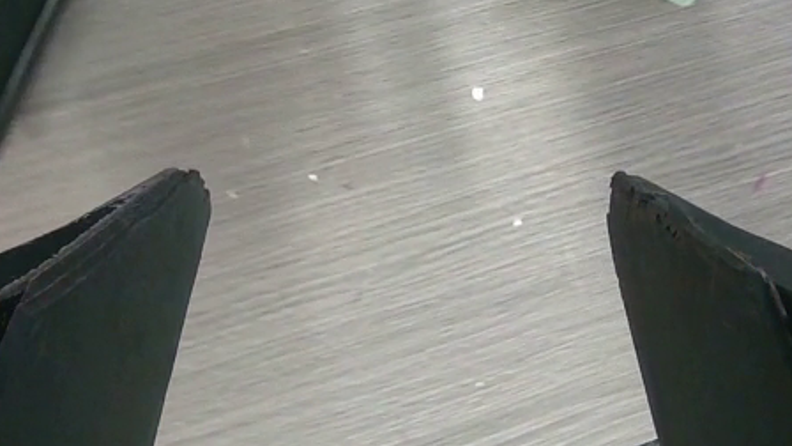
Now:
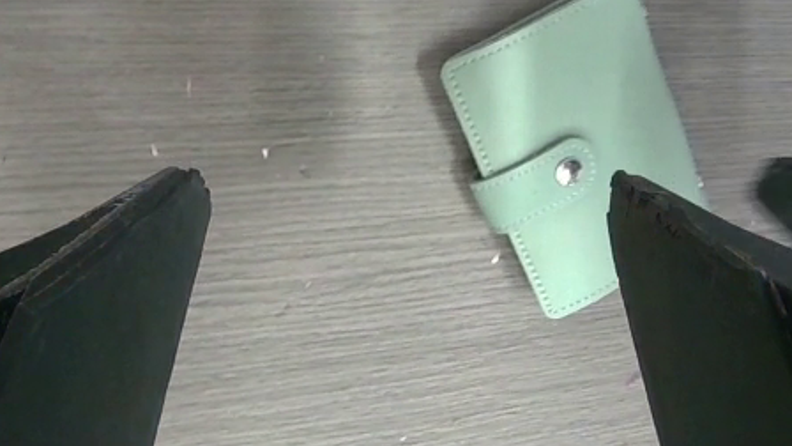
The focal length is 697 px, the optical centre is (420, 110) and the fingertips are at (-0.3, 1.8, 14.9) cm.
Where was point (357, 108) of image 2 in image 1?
[375, 127]
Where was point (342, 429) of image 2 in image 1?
[427, 384]
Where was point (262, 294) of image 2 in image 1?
[338, 287]
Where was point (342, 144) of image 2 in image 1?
[370, 158]
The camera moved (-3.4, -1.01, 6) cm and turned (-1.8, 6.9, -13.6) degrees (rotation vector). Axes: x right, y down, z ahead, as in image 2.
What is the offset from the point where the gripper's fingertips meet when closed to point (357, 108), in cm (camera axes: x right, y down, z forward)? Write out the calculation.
Match in image 1: (375, 127)
Lens distortion: small
Without the rotation = (375, 127) rotated by (1.8, -6.9, 13.6) degrees = (290, 84)
Shift in x = 290 - 357 = -67 px
Pixels from centre = 290 - 420 = -130 px
Depth = (focal length * move right - pixels from centre * move ahead) / shift = (697 * (-3.4) - (-130) * 6) / (-67) = (-2369.8 - (-780)) / (-67) = -1589.8 / (-67) = 23.7 cm
Right of the camera = (x - centre x) * depth / focal length = (357 - 420) * 23.7 / 697 = -2.1 cm
Down from the camera = (y - centre y) * depth / focal length = (108 - 110) * 23.7 / 697 = -0.1 cm
From the fingertips = (right, down, depth) - fingertips = (-2.1, -0.1, 23.7) - (-0.3, 1.8, 14.9) = (-1.8, -1.9, 8.8) cm
Would closing now pinch that exact spot? no
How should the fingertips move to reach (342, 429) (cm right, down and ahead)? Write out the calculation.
Match in image 1: (427, 384)
Lens distortion: small
Without the rotation = (427, 384) rotated by (1.8, -6.9, 13.6) degrees = (282, 346)
Shift in y = 346 - 429 = -83 px
Pixels from centre = 346 - 110 = 236 px
Depth = (focal length * move down - pixels from centre * move ahead) / shift = (697 * (-1.01) - 236 * 6) / (-83) = (-703.97 - 1416) / (-83) = -2119.97 / (-83) = 25.5 cm
Right of the camera = (x - centre x) * depth / focal length = (342 - 420) * 25.5 / 697 = -2.9 cm
Down from the camera = (y - centre y) * depth / focal length = (429 - 110) * 25.5 / 697 = 11.7 cm
From the fingertips = (right, down, depth) - fingertips = (-2.9, 11.7, 25.5) - (-0.3, 1.8, 14.9) = (-2.6, 9.9, 10.6) cm
Would closing now pinch that exact spot? no
